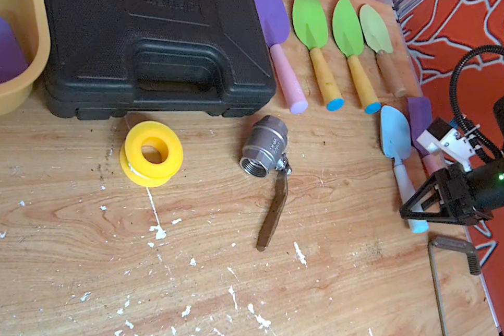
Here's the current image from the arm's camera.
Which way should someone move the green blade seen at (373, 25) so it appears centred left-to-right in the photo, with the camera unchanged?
left

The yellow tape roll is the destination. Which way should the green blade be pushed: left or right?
left

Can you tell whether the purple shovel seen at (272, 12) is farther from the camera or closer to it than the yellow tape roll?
farther

